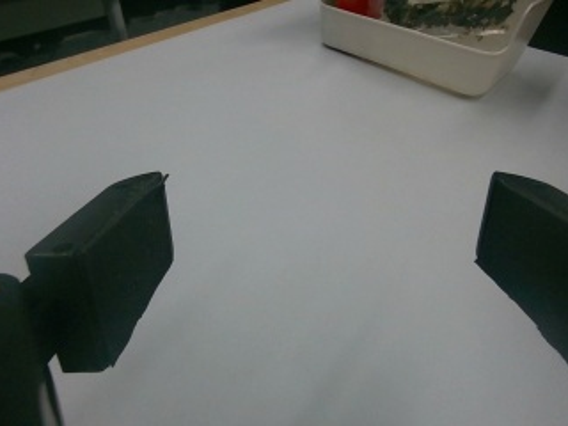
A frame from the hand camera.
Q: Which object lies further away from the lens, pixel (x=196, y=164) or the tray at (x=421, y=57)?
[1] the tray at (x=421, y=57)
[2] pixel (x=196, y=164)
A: [1] the tray at (x=421, y=57)
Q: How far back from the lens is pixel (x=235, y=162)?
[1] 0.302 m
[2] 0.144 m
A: [1] 0.302 m
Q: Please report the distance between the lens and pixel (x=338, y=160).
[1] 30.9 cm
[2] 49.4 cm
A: [1] 30.9 cm
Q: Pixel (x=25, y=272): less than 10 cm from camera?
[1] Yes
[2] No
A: [2] No
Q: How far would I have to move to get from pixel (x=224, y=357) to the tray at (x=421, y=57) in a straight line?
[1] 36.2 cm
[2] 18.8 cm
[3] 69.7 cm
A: [1] 36.2 cm
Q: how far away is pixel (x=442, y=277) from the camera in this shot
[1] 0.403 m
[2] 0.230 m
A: [2] 0.230 m
